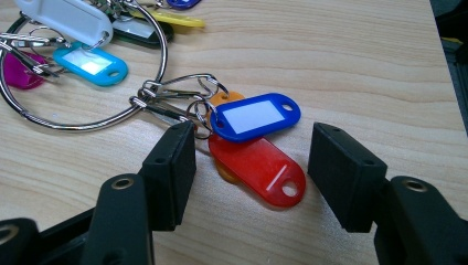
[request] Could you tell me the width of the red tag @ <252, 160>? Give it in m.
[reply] Close to 0.021 metres.
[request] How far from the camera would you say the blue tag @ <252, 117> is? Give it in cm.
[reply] I'd estimate 11.4 centimetres.
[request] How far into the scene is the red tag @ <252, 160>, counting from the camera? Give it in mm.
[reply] Maybe 106 millimetres.
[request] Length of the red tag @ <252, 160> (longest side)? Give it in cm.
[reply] Around 4.6 centimetres, longest side.
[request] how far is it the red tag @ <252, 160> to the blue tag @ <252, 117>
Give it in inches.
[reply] I'd say 0.8 inches.
